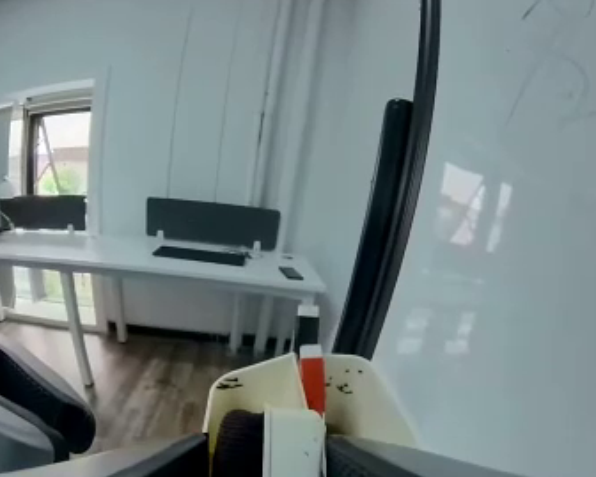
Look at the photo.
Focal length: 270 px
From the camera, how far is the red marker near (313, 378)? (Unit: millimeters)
It's about 121mm away.

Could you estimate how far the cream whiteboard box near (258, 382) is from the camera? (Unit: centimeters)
It's roughly 12.4cm from the lens.

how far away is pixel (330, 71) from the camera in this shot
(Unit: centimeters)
Maybe 163.9cm.

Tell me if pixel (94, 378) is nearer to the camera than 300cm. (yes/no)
yes

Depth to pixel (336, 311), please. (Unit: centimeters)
Somewhere near 125.8cm.

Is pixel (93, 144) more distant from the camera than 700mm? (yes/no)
yes

